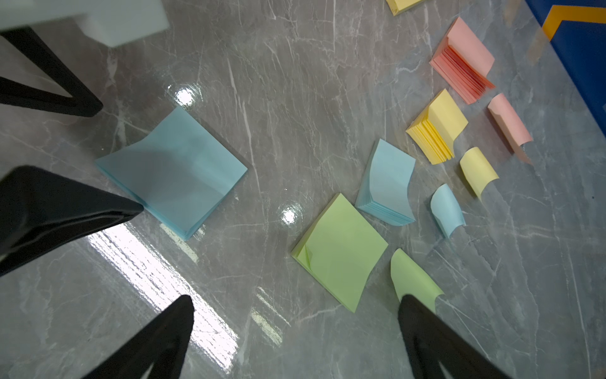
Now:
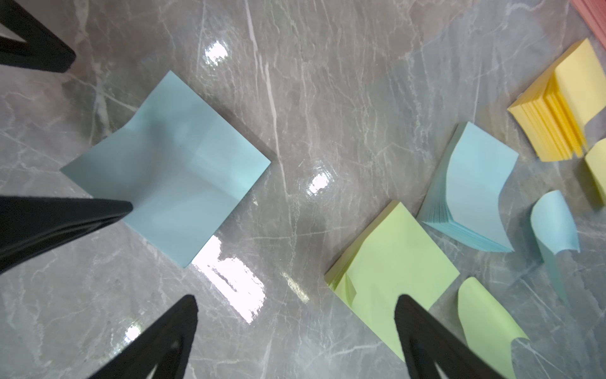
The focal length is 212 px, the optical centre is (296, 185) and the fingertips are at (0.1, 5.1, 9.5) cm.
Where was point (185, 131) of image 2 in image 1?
[187, 146]
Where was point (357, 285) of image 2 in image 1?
[316, 259]
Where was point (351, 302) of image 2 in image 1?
[313, 272]
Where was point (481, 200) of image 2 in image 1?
[395, 190]
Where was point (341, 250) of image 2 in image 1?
[302, 232]
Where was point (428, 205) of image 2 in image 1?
[361, 195]
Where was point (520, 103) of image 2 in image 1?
[411, 127]
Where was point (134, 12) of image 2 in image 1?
[150, 68]
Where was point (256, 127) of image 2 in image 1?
[236, 144]
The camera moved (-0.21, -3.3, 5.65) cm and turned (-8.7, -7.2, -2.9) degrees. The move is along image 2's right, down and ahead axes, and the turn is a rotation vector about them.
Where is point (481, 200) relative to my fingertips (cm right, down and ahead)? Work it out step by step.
Same point in image 1: (395, 190)
Lens distortion: small
Corrected for the turn = (395, 190) rotated by (8.7, 7.2, 2.9) degrees = (431, 163)
Shift in x = 431 - 481 = -50 px
Pixels from centre = 431 - 296 = 135 px
Depth = (focal length * move right - pixels from centre * move ahead) / shift = (212 * (-0.21) - 135 * 5.65) / (-50) = (-44.52 - 762.75) / (-50) = -807.27 / (-50) = 16.1 cm
Right of the camera = (x - centre x) * depth / focal length = (481 - 296) * 16.1 / 212 = 14.0 cm
Down from the camera = (y - centre y) * depth / focal length = (200 - 185) * 16.1 / 212 = 1.1 cm
Offset = (right, down, depth) - fingertips = (14.0, 1.1, 16.1) - (0.1, 5.1, 9.5) = (13.9, -4.0, 6.6) cm
If I closed now, would that point be between the fingertips? no
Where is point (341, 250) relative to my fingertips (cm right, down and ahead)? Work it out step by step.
Same point in image 1: (302, 232)
Lens distortion: small
Corrected for the turn = (302, 232) rotated by (8.7, 7.2, 2.9) degrees = (327, 200)
Shift in y = 200 - 250 = -50 px
Pixels from centre = 200 - 185 = 15 px
Depth = (focal length * move down - pixels from centre * move ahead) / shift = (212 * (-3.3) - 15 * 5.65) / (-50) = (-699.6 - 84.75) / (-50) = -784.35 / (-50) = 15.7 cm
Right of the camera ≈ 3.3 cm
Down from the camera ≈ 4.5 cm
Offset = (right, down, depth) - fingertips = (3.3, 4.5, 15.7) - (0.1, 5.1, 9.5) = (3.2, -0.6, 6.2) cm
If I closed now, would that point be between the fingertips? no
